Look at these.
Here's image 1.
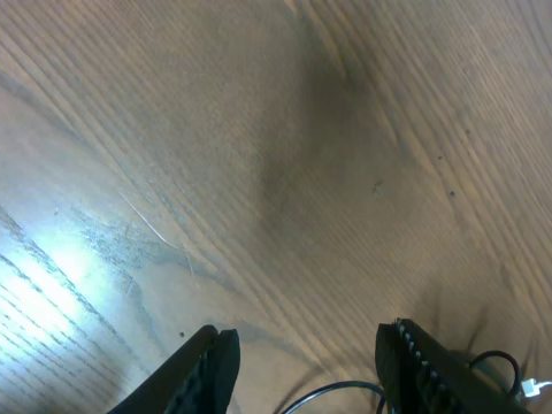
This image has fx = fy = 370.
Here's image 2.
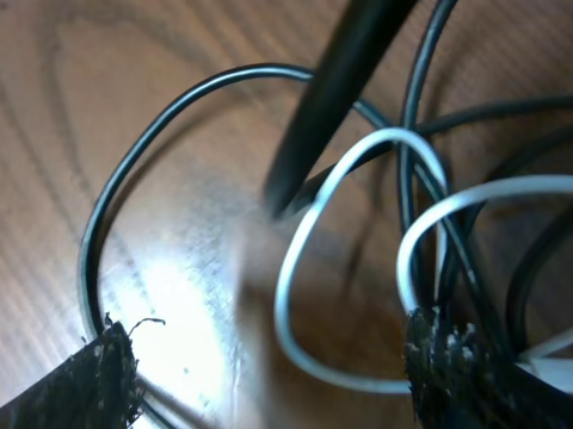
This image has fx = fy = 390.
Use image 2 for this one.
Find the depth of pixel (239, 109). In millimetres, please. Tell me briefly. The camera is separated from pixel (239, 109) by 146mm.
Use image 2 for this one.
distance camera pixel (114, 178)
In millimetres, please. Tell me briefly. The z-distance from the camera to pixel (114, 178) is 145mm.
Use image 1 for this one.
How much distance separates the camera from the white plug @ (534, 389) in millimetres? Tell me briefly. The camera is separated from the white plug @ (534, 389) by 365mm.
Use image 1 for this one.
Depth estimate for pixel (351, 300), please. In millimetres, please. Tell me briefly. Seen from the camera, pixel (351, 300) lies at a depth of 313mm.
